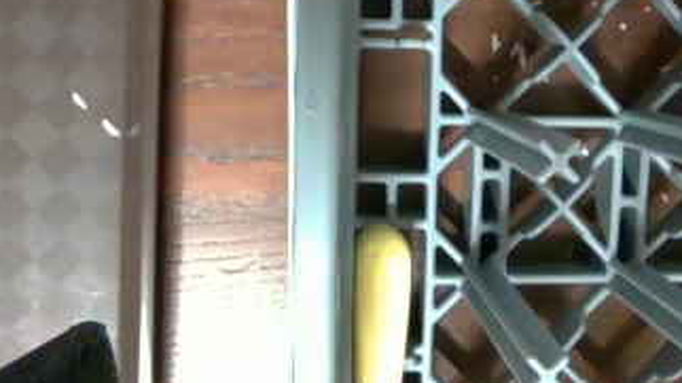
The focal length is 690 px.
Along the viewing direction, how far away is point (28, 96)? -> 9.4 inches
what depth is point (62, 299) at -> 9.9 inches
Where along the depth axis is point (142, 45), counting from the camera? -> 9.2 inches
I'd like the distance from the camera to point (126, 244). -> 9.8 inches
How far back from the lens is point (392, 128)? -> 9.4 inches
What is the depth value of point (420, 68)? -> 9.2 inches
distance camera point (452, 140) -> 9.1 inches
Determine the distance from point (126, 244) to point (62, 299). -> 1.2 inches
